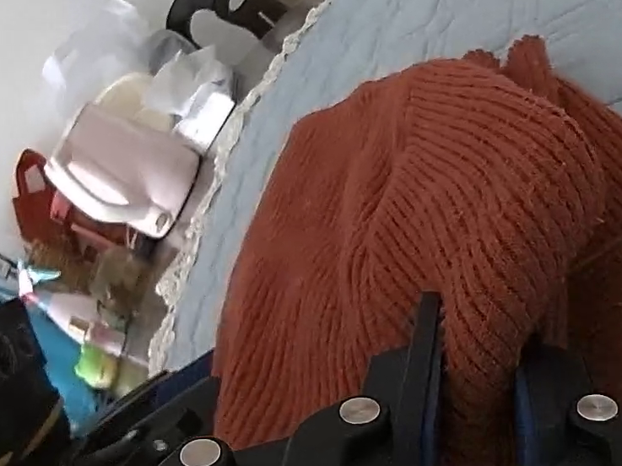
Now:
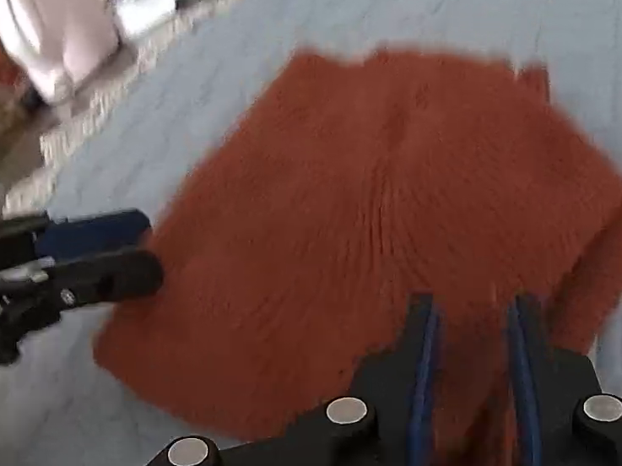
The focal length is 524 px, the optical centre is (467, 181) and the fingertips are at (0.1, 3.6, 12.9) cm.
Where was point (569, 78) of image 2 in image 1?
[581, 34]
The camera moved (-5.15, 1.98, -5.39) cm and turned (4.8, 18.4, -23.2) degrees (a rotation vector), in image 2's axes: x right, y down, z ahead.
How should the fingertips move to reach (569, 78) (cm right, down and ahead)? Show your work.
Same point in image 1: (581, 34)
Lens distortion: small
With the camera's turn undone = (581, 34) rotated by (-4.8, -18.4, 23.2) degrees = (452, 104)
Disparity in x = 452 - 569 = -117 px
Pixels from centre = 452 - 467 = -15 px
Depth = (focal length * move right - pixels from centre * move ahead) / disparity = (524 * (-5.15) - (-15) * (-5.39)) / (-117) = (-2698.6 - 80.85) / (-117) = -2779.45 / (-117) = 23.8 cm
Right of the camera = (x - centre x) * depth / focal length = (569 - 467) * 23.8 / 524 = 4.6 cm
Down from the camera = (y - centre y) * depth / focal length = (78 - 181) * 23.8 / 524 = -4.7 cm
From the fingertips = (right, down, depth) - fingertips = (4.6, -4.7, 23.8) - (0.1, 3.6, 12.9) = (4.5, -8.3, 10.9) cm
Between the fingers? no
